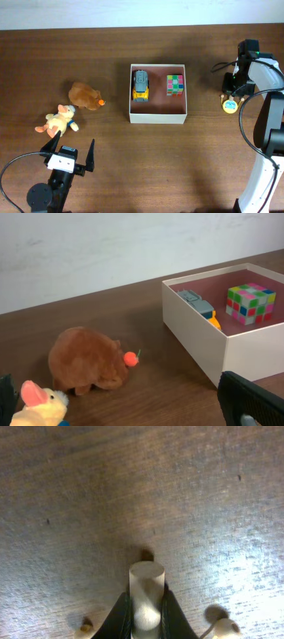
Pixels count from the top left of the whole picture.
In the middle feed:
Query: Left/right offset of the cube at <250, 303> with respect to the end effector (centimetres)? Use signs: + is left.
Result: -23.3
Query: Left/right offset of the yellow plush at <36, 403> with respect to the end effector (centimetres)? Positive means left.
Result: +9.5
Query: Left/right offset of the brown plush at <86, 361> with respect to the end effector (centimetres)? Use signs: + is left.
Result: +4.4
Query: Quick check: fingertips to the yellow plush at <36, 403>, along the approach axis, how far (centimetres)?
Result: 10.0
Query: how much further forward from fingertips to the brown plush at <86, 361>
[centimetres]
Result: 15.2
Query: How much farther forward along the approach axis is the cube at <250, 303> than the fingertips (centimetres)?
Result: 27.3
